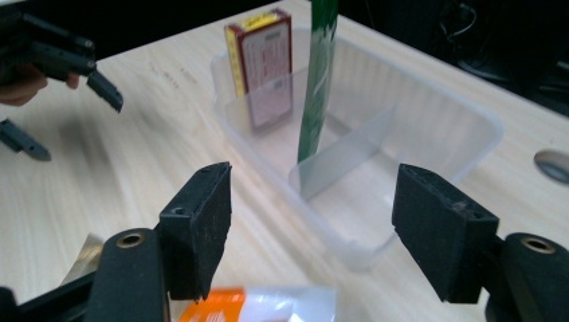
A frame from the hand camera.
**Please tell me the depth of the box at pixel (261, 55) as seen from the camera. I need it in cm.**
27.0 cm

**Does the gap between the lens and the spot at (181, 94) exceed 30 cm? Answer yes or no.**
yes

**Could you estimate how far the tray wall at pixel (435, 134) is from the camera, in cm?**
25.5 cm

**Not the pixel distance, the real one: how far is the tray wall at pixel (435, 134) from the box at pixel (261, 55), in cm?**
17.2 cm

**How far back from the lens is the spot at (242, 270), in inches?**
9.4 in

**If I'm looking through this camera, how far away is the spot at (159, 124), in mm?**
365 mm

